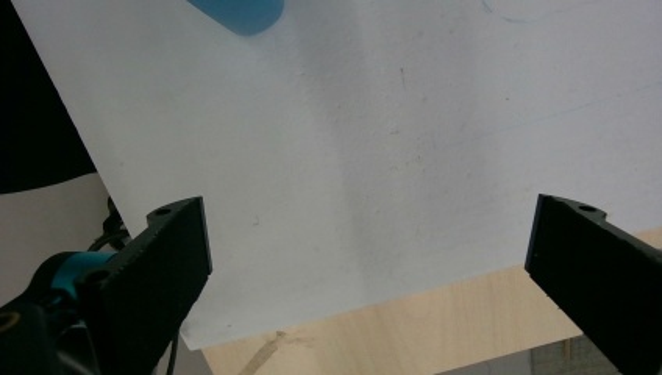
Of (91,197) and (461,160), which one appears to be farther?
(91,197)

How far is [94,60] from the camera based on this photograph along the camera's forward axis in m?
0.23

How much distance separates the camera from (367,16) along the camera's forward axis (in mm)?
234

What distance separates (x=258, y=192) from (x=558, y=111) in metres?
0.24

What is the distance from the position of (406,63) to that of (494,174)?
114 mm

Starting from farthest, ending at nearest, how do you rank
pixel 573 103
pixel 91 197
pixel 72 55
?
pixel 91 197 > pixel 573 103 > pixel 72 55

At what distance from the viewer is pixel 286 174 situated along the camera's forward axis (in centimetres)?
26.4

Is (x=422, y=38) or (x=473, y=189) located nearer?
(x=422, y=38)

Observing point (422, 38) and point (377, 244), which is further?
point (377, 244)

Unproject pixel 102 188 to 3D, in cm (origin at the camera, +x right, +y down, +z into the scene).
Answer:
(-65.4, 0.4, 96.6)

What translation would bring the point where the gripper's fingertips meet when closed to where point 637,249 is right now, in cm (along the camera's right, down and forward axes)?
(5.1, 0.6, -4.7)

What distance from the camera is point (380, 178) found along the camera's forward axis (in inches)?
10.61

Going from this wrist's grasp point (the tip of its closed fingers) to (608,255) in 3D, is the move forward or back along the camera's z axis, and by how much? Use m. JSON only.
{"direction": "back", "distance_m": 0.040}

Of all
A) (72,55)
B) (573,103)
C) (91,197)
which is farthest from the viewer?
(91,197)

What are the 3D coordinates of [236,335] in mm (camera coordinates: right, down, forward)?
(-85, 134, 306)

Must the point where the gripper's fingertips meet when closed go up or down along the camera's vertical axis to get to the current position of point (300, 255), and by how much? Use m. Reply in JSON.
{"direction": "down", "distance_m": 0.051}

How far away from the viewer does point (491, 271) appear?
301 millimetres

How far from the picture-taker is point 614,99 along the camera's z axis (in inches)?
10.29

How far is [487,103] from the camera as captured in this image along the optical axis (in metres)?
0.26

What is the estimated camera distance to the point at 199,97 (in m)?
0.24

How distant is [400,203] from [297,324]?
0.14 meters

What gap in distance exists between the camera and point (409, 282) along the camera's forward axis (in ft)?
0.98

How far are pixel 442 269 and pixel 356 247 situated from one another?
80 mm

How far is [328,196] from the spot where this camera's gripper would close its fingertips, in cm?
15.9

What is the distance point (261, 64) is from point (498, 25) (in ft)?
0.56

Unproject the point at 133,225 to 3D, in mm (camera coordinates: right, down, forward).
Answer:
(-157, 31, 269)

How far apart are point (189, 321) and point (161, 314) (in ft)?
0.84
